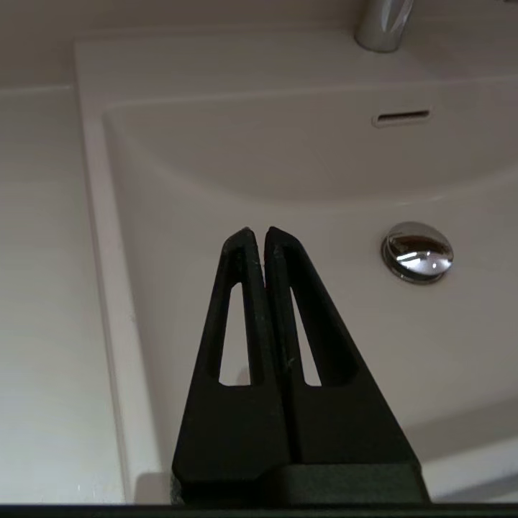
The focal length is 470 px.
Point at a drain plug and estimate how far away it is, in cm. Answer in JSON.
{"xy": [417, 254], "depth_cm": 45.5}
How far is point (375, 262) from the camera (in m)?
0.463
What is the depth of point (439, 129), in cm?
47.5
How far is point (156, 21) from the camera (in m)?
0.457
